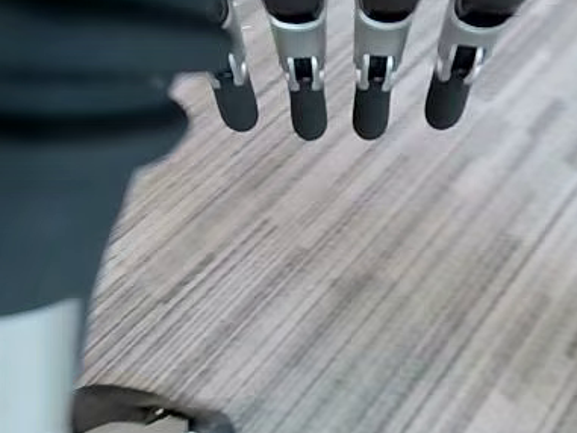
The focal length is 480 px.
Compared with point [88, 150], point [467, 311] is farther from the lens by 52.4cm.
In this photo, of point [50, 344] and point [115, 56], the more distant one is point [50, 344].
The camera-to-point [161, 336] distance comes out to 59.4cm.
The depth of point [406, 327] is 60.4cm.
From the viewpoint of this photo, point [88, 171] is 9.0cm away.
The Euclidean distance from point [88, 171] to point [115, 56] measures 2.2cm.
